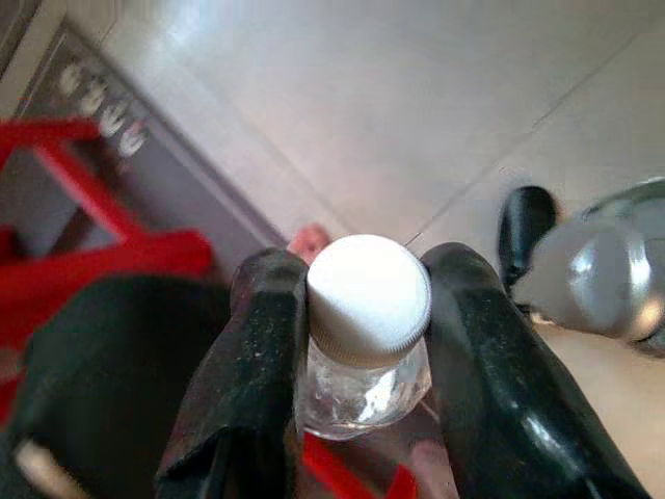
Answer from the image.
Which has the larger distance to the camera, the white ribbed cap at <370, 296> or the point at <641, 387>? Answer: That would be the point at <641, 387>.
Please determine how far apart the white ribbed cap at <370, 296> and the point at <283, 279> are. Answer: Looks like 0.018m.
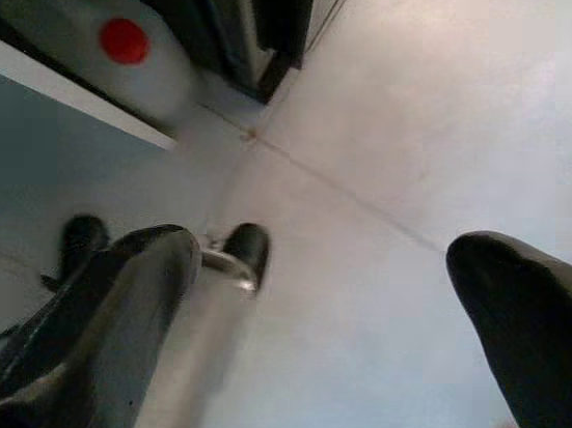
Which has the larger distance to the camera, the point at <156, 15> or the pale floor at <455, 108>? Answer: That would be the pale floor at <455, 108>.
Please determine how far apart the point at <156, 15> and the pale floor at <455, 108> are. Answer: Looks like 0.449m.
